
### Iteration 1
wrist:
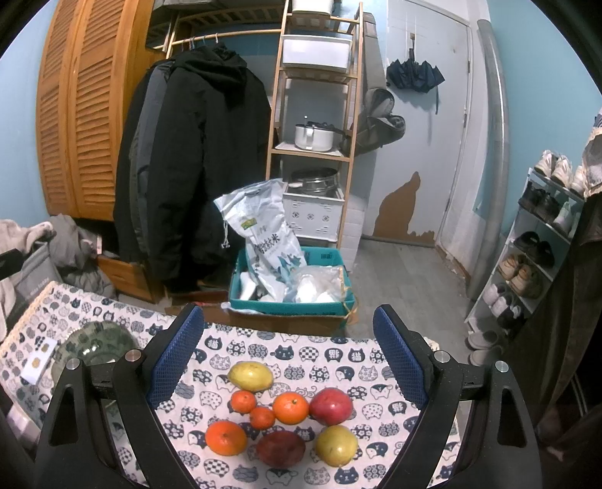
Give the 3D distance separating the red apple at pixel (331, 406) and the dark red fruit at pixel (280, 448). Best guess: 4.3in.
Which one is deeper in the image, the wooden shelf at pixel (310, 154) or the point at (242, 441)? The farther one is the wooden shelf at pixel (310, 154).

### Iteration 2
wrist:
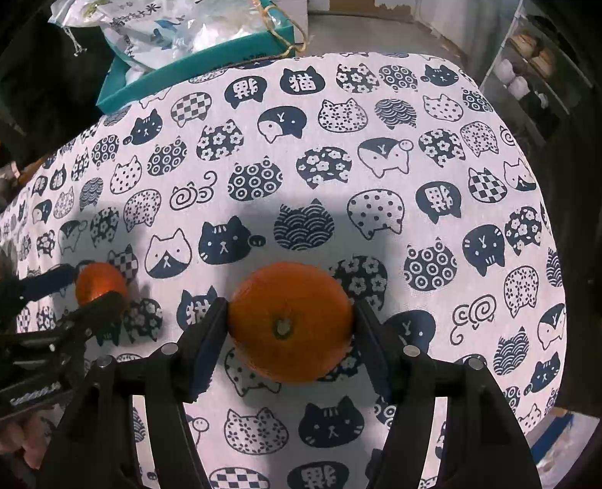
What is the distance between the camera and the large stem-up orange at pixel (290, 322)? Approximately 3.6in.
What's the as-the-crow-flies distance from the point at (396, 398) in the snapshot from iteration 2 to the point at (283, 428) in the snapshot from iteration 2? Roughly 3.7in.
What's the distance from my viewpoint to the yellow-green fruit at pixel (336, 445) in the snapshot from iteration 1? Around 10.0in.
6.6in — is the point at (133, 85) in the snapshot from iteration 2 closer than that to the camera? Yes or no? no
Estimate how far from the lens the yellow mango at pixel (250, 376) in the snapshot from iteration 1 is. The yellow mango at pixel (250, 376) in the snapshot from iteration 1 sits about 13.9in away.
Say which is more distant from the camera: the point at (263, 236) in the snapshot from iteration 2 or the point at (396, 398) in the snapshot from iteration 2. The point at (263, 236) in the snapshot from iteration 2 sits farther back.
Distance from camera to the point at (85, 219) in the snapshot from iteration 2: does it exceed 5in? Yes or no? yes
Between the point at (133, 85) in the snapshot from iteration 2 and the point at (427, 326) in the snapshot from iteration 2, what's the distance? About 18.2in, straight-line.
